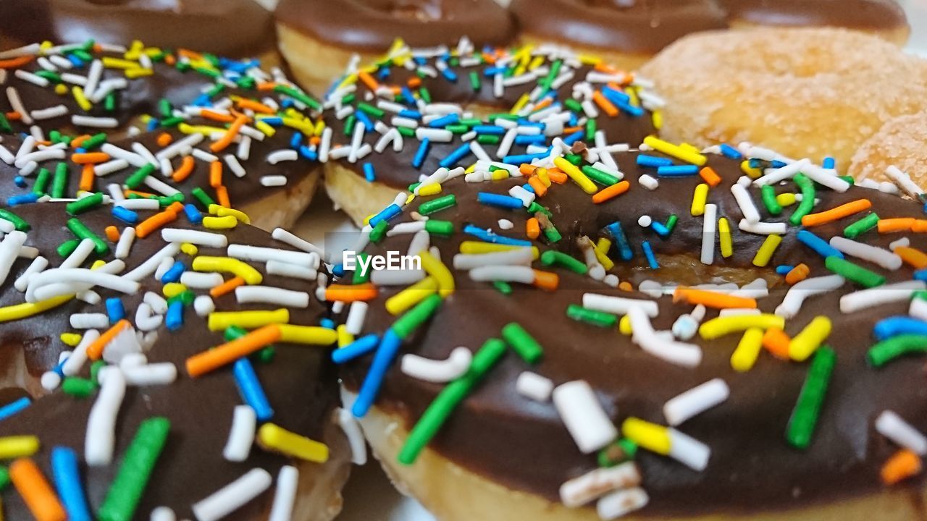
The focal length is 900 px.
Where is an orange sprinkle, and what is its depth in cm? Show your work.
Location: (232, 350)
Opposite edges: (186, 370), (279, 329)
Apparent size = sqrt((279 - 186)^2 + (370 - 329)^2) = 102 px
Physical size: about 1.2 cm
Depth = focal length * physical size / apparent size = 900 * 1.2 / 102 = 10.6 cm
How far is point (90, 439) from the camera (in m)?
0.099
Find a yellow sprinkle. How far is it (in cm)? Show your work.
Location: (739, 325)
Opposite edges: (698, 329), (784, 319)
Apparent size = sqrt((784 - 698)^2 + (329 - 319)^2) = 87 px
Physical size: about 1.0 cm
Depth = focal length * physical size / apparent size = 900 * 1.0 / 87 = 10.3 cm
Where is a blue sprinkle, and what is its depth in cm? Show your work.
Location: (376, 373)
Opposite edges: (357, 416), (395, 332)
Apparent size = sqrt((395 - 357)^2 + (416 - 332)^2) = 92 px
Physical size: about 1.1 cm
Depth = focal length * physical size / apparent size = 900 * 1.1 / 92 = 10.8 cm
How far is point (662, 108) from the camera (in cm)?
19.8
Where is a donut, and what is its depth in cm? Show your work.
Location: (462, 111)
Opposite edges: (320, 150), (642, 83)
Apparent size = sqrt((642 - 320)^2 + (150 - 83)^2) = 329 px
Physical size: about 7.0 cm
Depth = focal length * physical size / apparent size = 900 * 7.0 / 329 = 19.1 cm
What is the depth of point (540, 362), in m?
0.102
